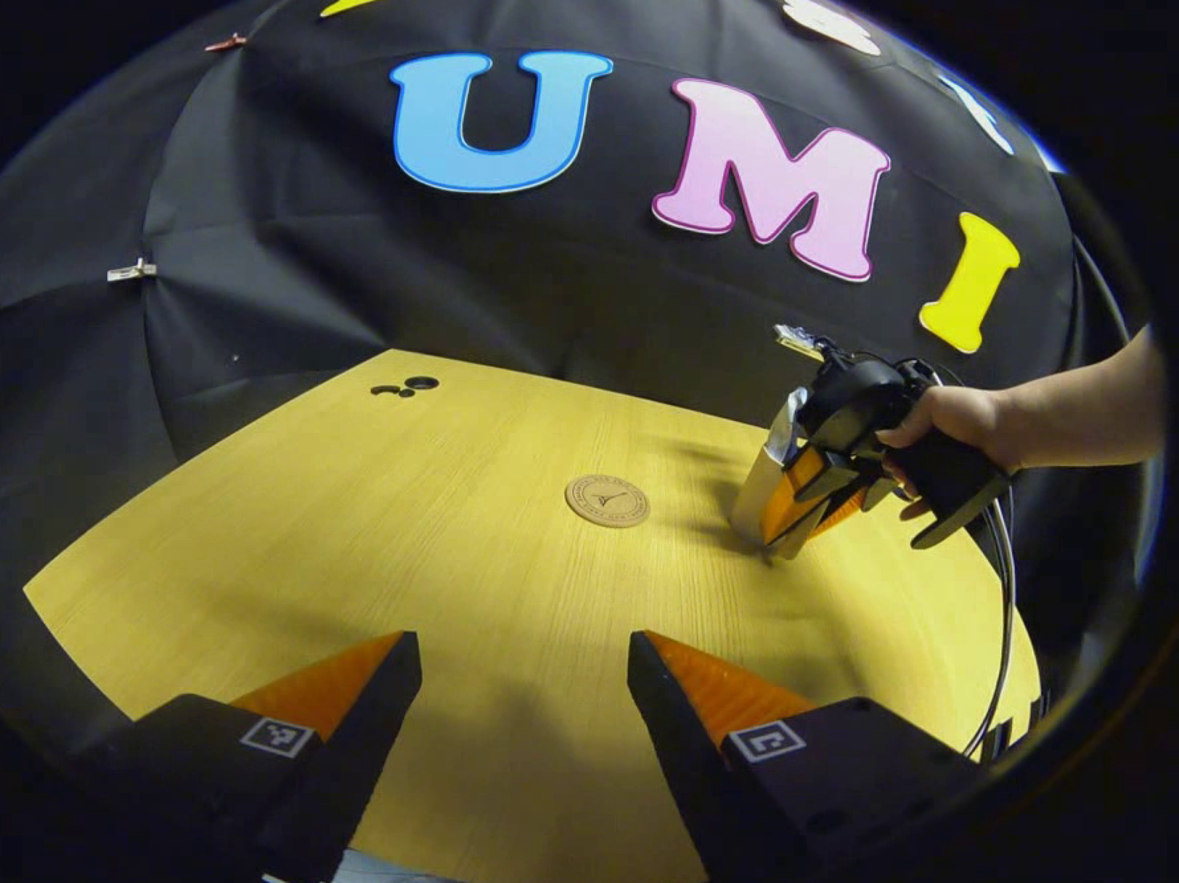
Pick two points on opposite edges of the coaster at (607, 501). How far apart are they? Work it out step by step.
True span ≈ 9.2 cm
Opposite edges: (564, 494), (649, 508)
Span in the image = √((649 − 564)² + (508 − 494)²) = 86 px
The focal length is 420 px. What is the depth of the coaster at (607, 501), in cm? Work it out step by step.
Distance = focal length × true span ÷ span in the image = 420 × 9.2 ÷ 86 = 44.9 cm
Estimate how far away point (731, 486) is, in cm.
49.2
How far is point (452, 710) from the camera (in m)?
0.20
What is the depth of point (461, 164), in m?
0.46
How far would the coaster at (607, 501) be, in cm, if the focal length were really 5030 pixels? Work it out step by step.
Distance = focal length × true span ÷ span in the image = 5030 × 9.2 ÷ 86 = 538.1 cm
